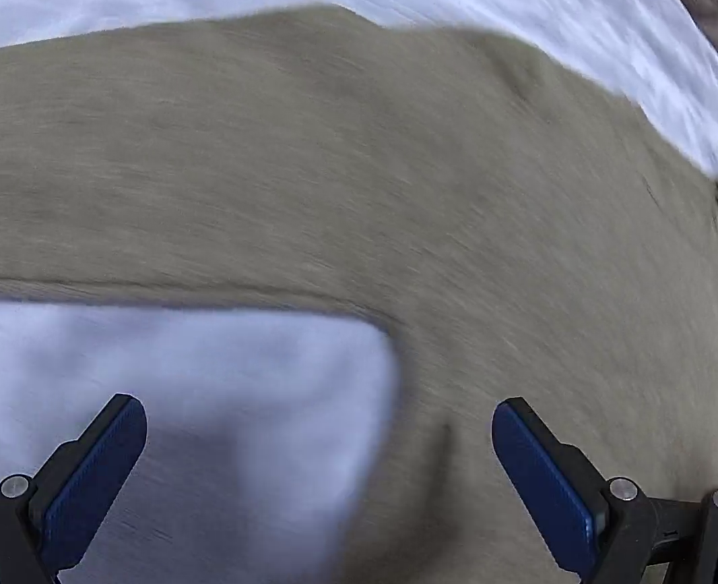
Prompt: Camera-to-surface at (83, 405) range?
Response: Around 4.5 inches

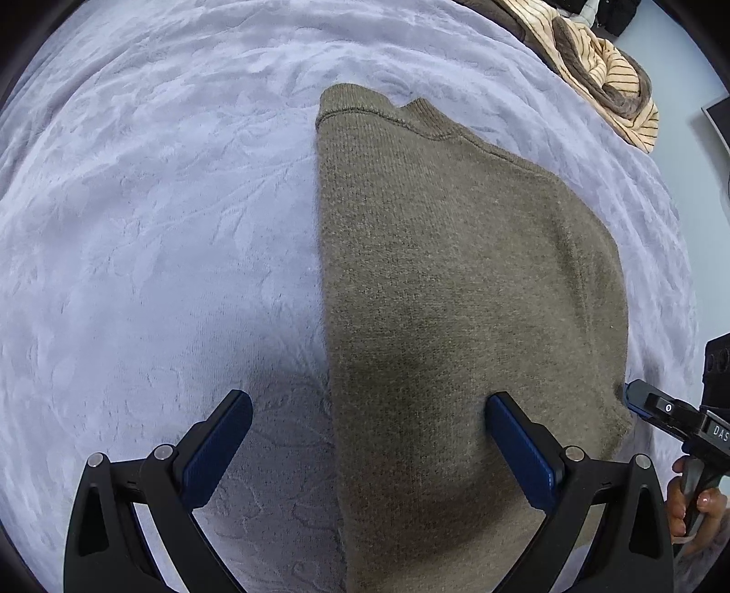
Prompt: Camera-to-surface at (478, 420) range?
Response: Around 4.2 inches

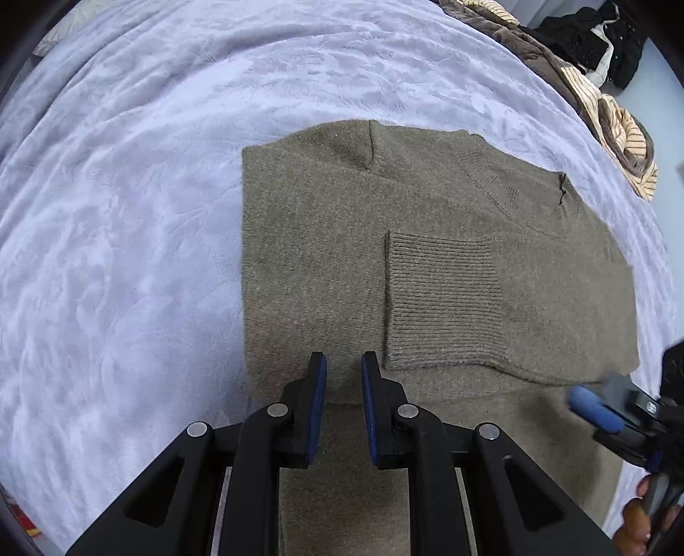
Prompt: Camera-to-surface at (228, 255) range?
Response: Around 5.7 inches

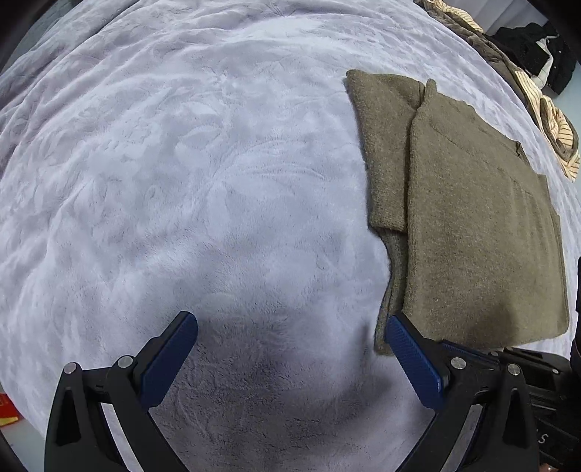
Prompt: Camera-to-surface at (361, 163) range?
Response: Around 6.3 inches

